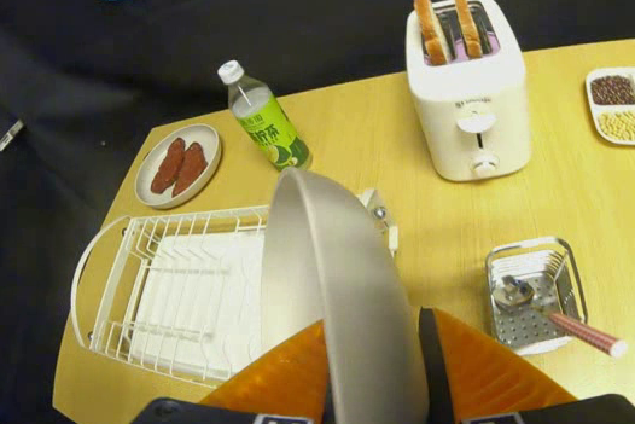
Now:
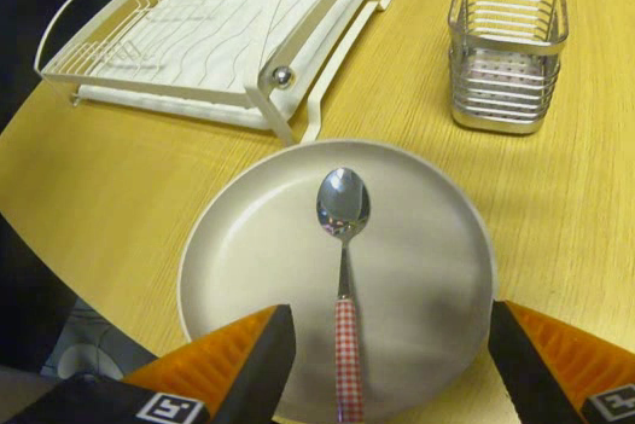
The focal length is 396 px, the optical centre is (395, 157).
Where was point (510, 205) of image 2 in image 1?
hidden
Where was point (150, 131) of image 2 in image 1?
hidden
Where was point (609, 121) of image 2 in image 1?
[622, 310]
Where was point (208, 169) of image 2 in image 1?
out of view
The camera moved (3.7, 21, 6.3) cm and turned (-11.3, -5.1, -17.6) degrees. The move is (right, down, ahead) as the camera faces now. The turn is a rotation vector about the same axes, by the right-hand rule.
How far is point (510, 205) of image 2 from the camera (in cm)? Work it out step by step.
Same point in image 1: hidden, so can't triangulate
Depth by eye ≈ 25.1 cm
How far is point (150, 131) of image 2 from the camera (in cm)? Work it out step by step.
Same point in image 1: hidden, so can't triangulate
Depth by eye ≈ 35.7 cm
